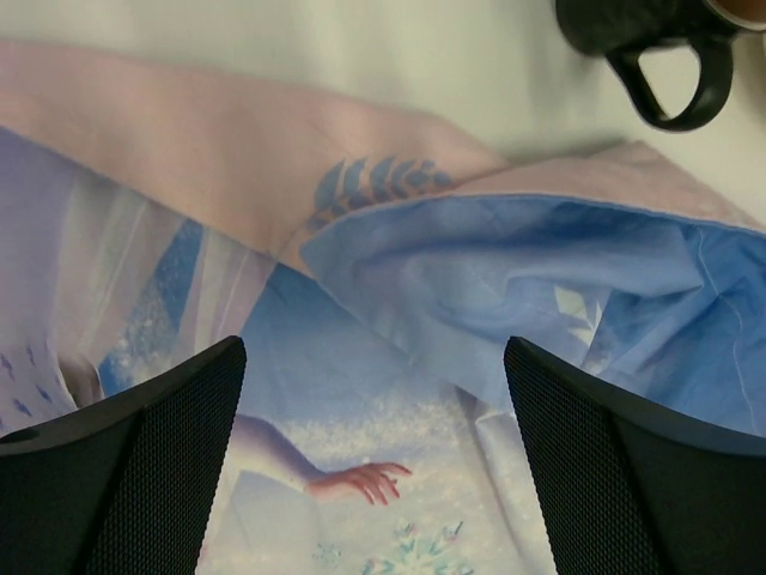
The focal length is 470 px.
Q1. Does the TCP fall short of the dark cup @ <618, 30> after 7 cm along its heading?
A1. yes

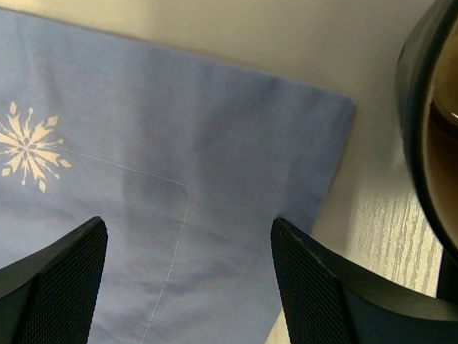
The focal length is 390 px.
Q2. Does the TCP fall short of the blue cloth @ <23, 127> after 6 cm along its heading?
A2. no

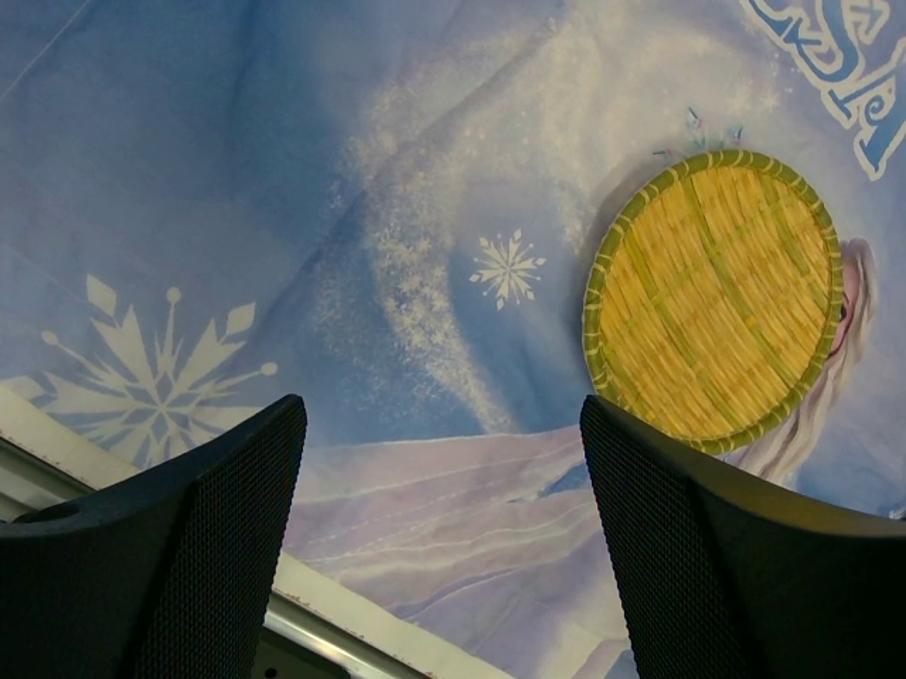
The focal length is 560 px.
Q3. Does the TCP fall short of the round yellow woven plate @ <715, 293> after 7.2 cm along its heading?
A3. yes

